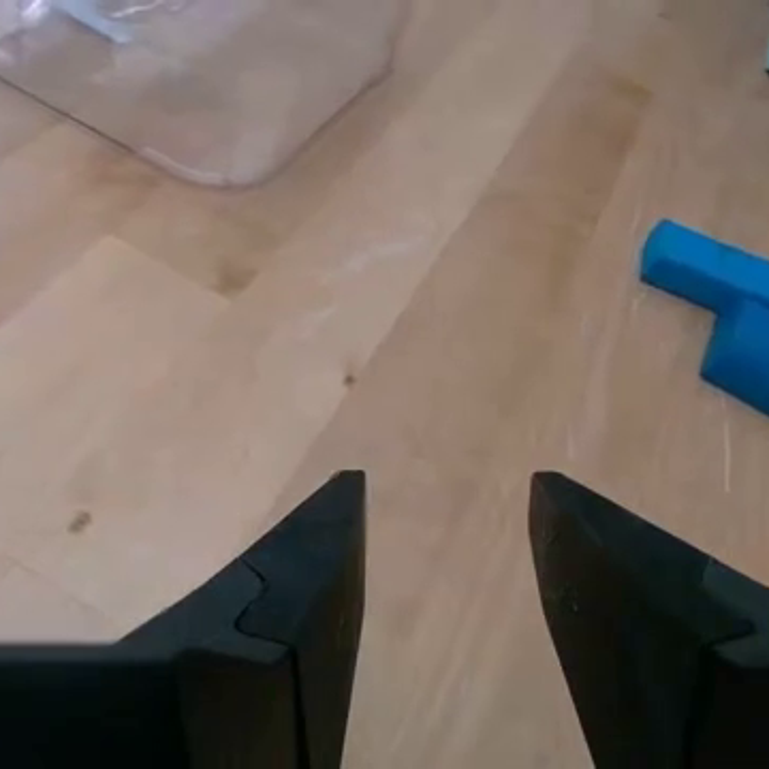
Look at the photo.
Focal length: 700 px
- For a person standing where the camera is and facing the same way, which hand, right or left, is farther from the blue block @ column 695, row 265?
[1] right
[2] left
- 2
- To blur out the blue block @ column 695, row 265 for privacy, which half of the image should I blur, left or right?
[1] right
[2] left
- 1
